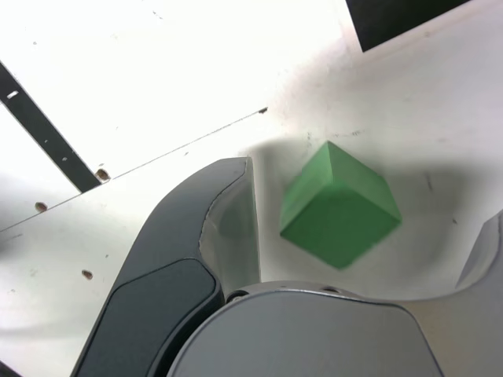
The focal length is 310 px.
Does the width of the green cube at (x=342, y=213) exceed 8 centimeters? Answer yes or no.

No.

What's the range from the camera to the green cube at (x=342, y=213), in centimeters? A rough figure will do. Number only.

14

